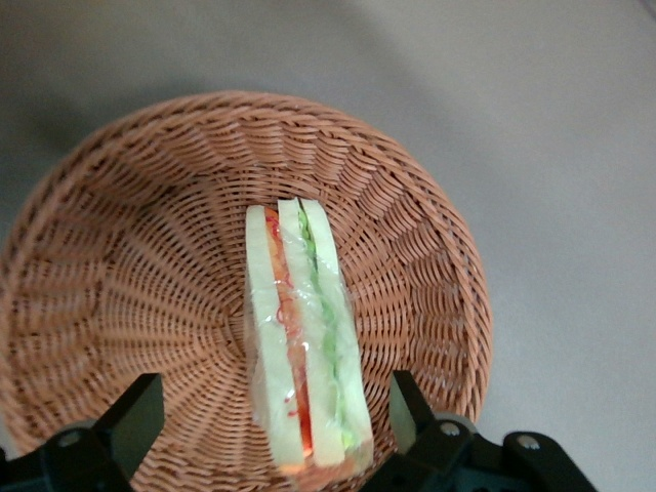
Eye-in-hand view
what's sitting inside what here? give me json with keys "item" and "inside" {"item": "sandwich", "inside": "wicker basket"}
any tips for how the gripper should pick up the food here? gently, without squashing it
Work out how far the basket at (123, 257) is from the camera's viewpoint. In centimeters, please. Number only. 26.3
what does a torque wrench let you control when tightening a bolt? how much torque you apply
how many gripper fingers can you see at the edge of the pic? there are two gripper fingers.
